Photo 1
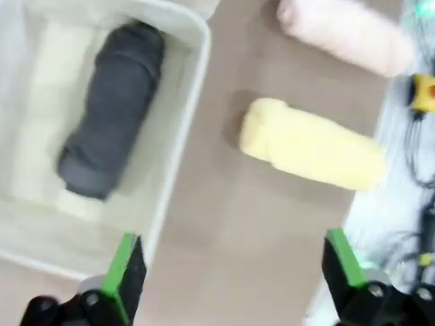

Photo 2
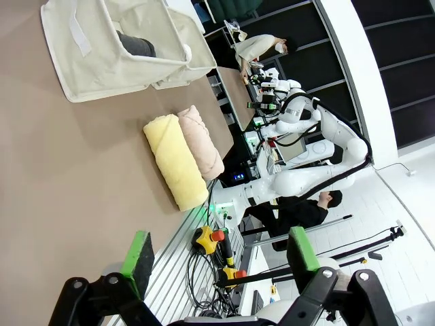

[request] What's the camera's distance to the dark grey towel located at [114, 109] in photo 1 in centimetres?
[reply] 33.0 centimeters
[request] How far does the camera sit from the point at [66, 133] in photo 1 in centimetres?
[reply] 38.9 centimeters
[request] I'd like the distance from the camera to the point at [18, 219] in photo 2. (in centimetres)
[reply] 21.9 centimeters
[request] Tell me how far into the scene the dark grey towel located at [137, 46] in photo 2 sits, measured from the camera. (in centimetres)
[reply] 45.3 centimeters
